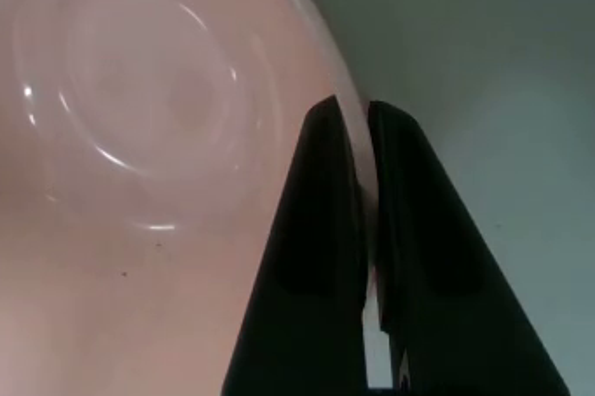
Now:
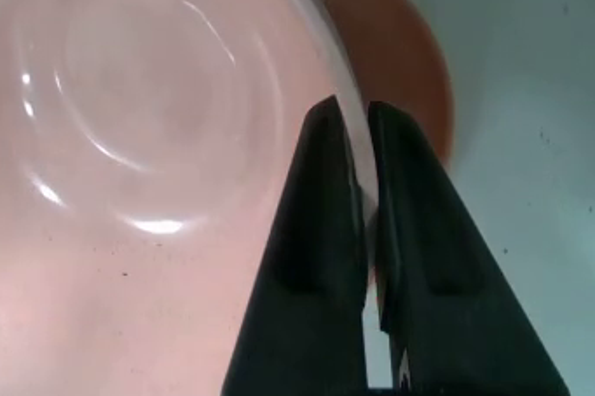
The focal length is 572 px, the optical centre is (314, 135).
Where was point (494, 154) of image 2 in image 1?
hidden
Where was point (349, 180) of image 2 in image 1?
on the gripper
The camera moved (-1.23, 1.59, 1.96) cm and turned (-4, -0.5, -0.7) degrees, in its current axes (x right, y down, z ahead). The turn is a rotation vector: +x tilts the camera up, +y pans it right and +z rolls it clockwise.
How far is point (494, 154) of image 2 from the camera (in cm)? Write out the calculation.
In image 1: hidden, so can't triangulate
Depth by eye ≈ 21.3 cm
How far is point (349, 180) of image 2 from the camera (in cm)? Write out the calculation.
In image 1: it moves with the camera, so can't triangulate
Depth by eye ≈ 9.8 cm
